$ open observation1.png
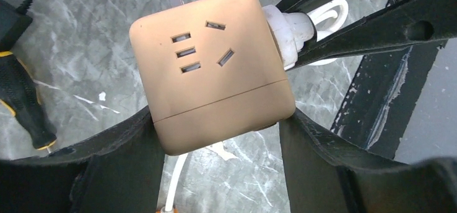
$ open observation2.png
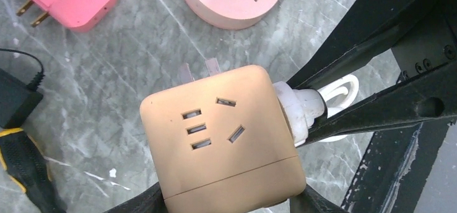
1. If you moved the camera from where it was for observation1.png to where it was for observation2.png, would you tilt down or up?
up
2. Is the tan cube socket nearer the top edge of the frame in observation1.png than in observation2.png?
yes
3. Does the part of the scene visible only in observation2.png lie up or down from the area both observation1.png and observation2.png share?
up
